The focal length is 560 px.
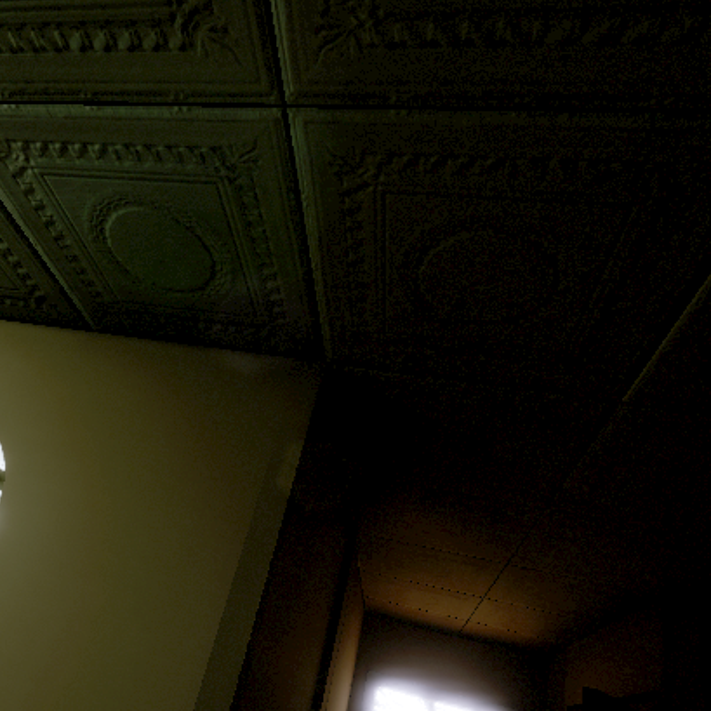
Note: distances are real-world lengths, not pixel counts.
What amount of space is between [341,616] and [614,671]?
2008mm

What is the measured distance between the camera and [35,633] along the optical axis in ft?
5.09

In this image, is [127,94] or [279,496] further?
[279,496]

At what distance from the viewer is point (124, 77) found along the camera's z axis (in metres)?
1.30

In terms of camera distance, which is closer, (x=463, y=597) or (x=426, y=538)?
(x=426, y=538)

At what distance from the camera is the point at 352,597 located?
4301mm

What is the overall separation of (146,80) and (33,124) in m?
0.40

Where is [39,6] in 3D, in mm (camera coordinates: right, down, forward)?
(-682, -743, 1199)

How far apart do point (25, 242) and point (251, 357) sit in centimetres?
88

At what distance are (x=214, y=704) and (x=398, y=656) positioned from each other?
16.4ft

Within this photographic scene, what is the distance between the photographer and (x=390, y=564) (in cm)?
417

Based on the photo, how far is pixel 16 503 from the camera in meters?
1.81

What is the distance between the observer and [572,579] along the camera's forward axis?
3547 mm

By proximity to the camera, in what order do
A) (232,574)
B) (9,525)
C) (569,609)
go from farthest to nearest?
1. (569,609)
2. (9,525)
3. (232,574)

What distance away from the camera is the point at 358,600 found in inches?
196

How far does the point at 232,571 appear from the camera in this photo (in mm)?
1654

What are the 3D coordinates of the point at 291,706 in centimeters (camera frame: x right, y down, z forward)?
(-29, 158, 233)

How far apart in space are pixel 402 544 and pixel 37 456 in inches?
98.8

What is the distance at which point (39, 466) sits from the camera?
189 cm

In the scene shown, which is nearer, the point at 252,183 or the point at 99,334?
the point at 252,183

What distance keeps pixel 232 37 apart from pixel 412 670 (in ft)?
20.0

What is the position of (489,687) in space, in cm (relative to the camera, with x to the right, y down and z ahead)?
(136, 344, 561)

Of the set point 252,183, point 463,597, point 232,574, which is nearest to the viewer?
point 252,183
